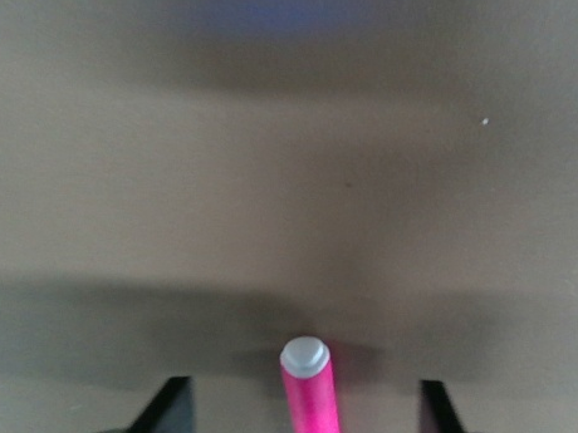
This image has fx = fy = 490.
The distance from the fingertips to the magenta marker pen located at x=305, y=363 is 2 centimetres.
